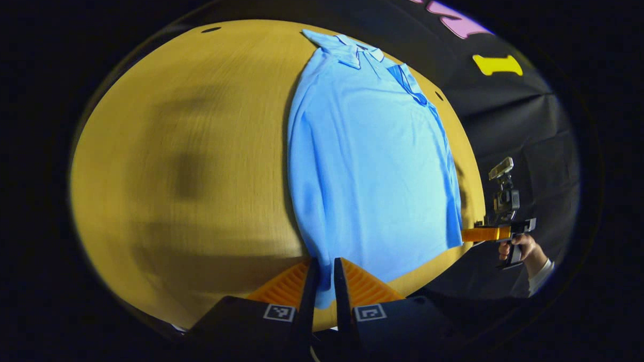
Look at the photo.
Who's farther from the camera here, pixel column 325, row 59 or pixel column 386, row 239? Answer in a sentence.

The more distant is pixel column 325, row 59.

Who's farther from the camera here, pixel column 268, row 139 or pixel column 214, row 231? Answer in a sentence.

The more distant is pixel column 268, row 139.

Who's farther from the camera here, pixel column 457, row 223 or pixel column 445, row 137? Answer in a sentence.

The more distant is pixel column 445, row 137.

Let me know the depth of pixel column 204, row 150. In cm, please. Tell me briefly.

Close to 11.8 centimeters.

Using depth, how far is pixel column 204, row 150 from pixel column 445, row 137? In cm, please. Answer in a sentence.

I get 45.1 centimeters.

